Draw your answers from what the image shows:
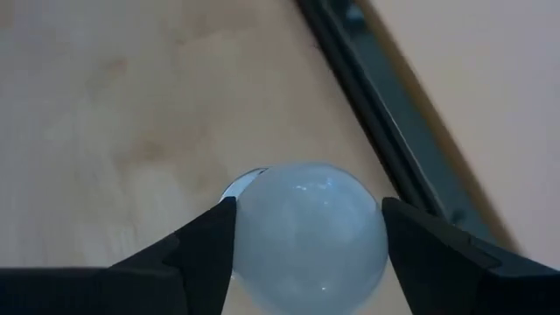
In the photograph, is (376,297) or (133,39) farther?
(133,39)

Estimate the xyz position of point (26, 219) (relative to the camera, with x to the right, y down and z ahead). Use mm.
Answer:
(-194, 47, 214)

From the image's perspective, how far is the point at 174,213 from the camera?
0.221 m

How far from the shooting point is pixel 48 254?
0.210 metres

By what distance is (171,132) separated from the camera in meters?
0.233

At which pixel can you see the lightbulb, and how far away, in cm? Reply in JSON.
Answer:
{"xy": [311, 229], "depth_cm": 9.7}

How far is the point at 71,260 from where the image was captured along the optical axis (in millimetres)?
210

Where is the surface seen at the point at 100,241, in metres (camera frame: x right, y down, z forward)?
(-0.138, 0.064, 0.214)

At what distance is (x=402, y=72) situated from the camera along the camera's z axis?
0.843 feet

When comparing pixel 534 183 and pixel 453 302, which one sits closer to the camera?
pixel 453 302

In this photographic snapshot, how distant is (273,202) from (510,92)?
268 mm

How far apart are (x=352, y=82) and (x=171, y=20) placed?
17.0 cm

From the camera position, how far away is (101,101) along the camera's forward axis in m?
0.235

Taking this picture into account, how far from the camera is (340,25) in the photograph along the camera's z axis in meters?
0.246

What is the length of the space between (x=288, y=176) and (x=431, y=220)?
0.161ft

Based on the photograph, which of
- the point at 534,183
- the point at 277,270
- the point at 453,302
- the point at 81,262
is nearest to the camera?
the point at 453,302

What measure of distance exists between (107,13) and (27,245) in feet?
0.659

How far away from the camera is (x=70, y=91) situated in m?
0.235
